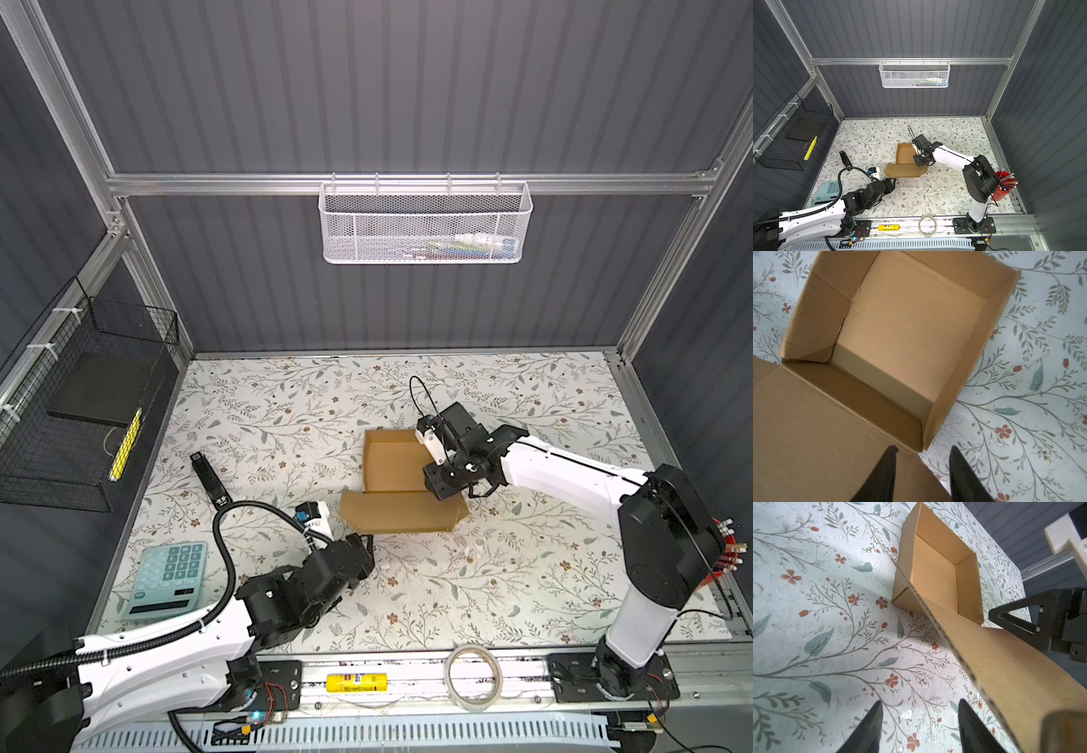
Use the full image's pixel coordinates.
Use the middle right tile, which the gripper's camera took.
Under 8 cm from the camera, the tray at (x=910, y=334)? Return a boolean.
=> False
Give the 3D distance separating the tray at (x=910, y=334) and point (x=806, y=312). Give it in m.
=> 0.098 m
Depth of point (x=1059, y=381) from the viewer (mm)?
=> 151 mm
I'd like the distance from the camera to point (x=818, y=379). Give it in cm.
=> 13.7 cm
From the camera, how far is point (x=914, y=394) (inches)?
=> 6.6 in
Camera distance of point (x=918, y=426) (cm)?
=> 15.5 cm
